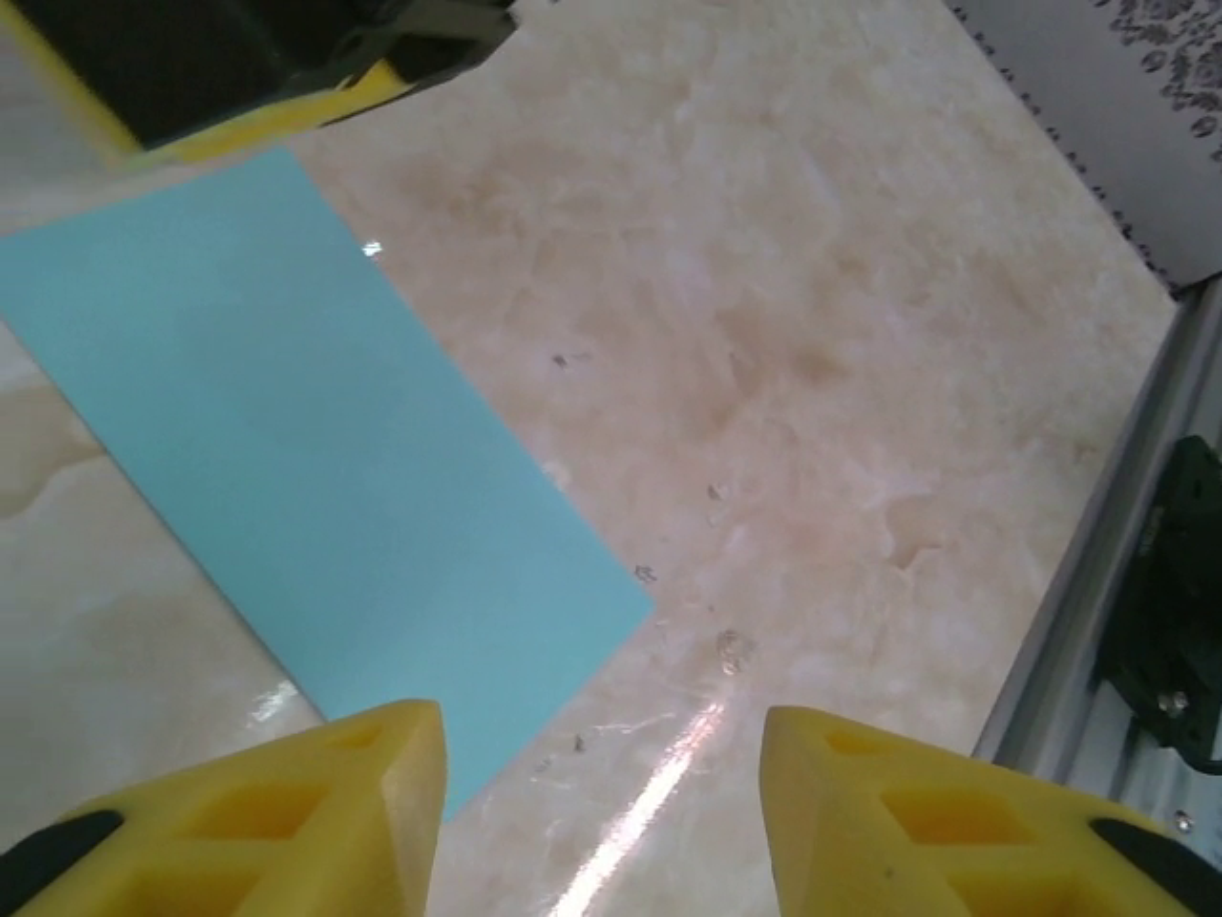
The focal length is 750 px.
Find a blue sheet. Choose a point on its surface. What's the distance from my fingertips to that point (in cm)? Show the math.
Where the fingertips would meet: at (605, 739), depth ≈ 9.4 cm
Blue sheet: at (210, 316), depth ≈ 21.4 cm
Forward = object depth - fingertip depth = 21.4 - 9.4 = 12.0 cm
Right of the fingertips ≈ -11.2 cm
Down from the fingertips ≈ -7.7 cm
Total distance = √(forward² + right² + down²) = √(12.0² + (-11.2)² + (-7.7)²) = 18.1 cm
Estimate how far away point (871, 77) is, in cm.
43.2
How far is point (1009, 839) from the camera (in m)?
0.065
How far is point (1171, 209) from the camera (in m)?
0.574
